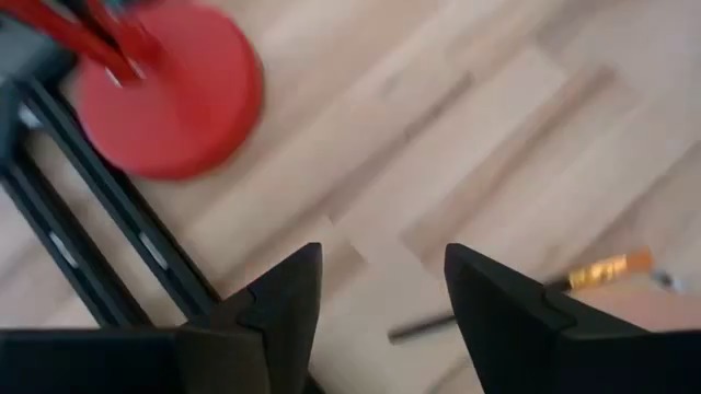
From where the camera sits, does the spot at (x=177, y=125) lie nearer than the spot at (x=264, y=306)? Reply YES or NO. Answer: NO
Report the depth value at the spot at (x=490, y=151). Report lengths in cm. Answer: 26.2 cm
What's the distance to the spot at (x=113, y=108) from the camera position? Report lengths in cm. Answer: 26.8 cm
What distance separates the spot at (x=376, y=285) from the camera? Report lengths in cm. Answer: 25.8 cm
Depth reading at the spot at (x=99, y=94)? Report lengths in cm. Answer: 27.0 cm
